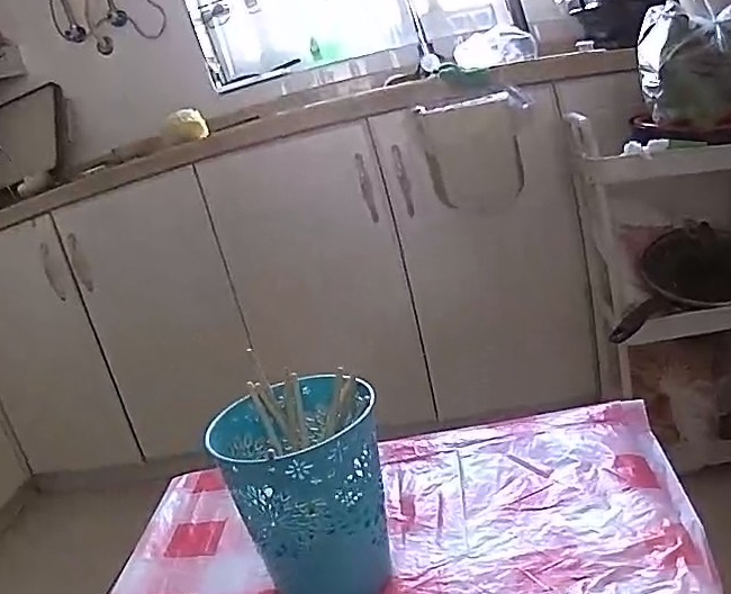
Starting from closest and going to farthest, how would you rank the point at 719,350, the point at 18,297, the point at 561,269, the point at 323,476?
the point at 323,476, the point at 719,350, the point at 561,269, the point at 18,297

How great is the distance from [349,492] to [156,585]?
0.237m

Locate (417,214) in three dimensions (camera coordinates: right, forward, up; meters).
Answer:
(0.107, 1.384, 0.167)

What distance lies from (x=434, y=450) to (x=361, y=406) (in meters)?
0.208

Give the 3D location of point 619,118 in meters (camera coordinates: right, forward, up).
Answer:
(0.502, 1.271, 0.361)

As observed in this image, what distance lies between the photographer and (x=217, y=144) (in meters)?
1.385

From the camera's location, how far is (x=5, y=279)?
152.5 centimetres

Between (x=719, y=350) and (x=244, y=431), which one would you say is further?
(x=719, y=350)

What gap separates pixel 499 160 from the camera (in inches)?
47.98

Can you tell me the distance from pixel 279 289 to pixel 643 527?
1056 millimetres

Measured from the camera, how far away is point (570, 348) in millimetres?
1434

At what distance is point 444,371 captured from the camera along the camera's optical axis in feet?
4.874

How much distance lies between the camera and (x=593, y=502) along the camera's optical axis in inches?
22.59

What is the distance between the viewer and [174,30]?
6.042 ft

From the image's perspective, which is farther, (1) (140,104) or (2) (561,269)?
(1) (140,104)

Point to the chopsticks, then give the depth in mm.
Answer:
[297, 407], 564 mm

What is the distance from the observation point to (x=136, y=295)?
1507 mm

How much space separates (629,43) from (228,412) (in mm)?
1409
